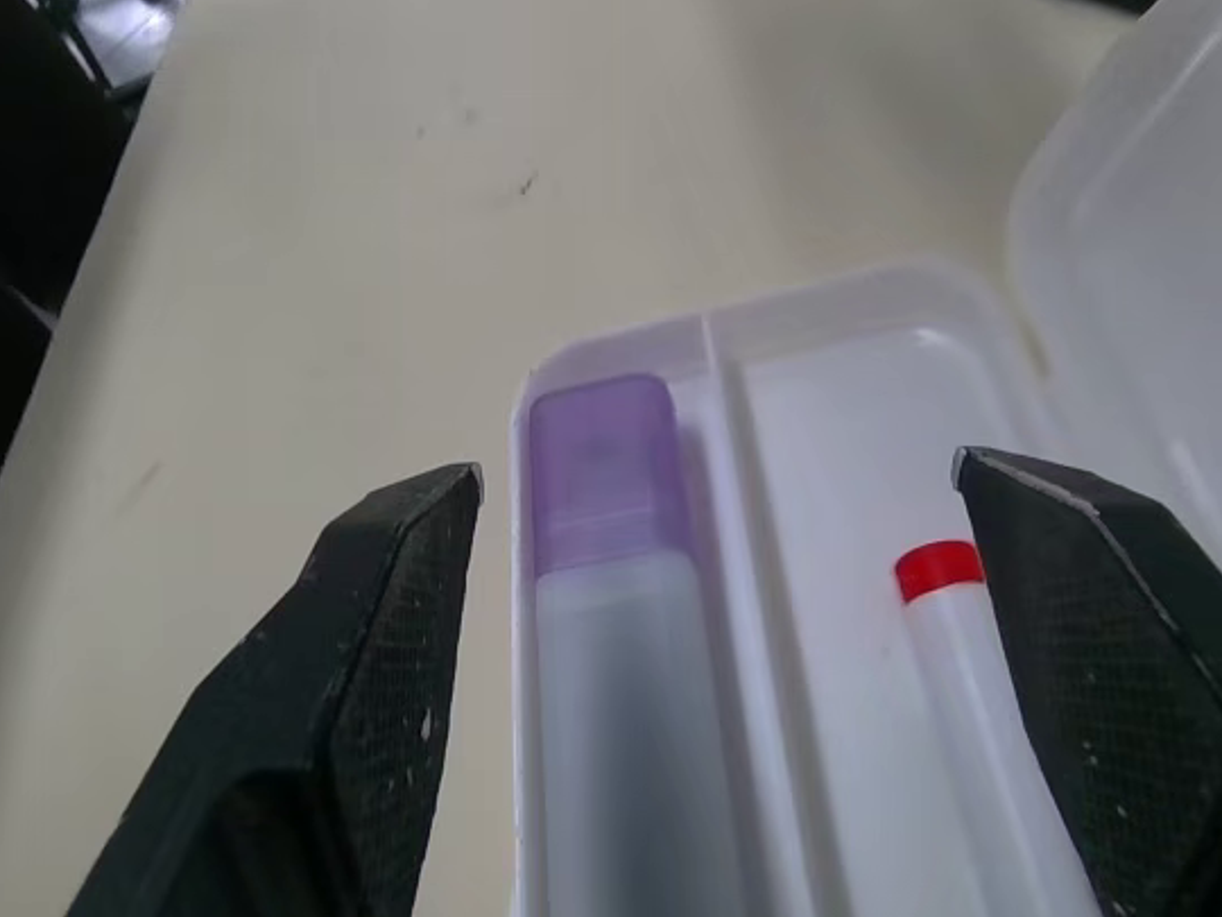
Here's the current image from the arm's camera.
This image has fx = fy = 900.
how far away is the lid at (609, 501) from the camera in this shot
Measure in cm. Approx. 14.9cm.
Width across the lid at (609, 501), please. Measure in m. Approx. 0.027m.
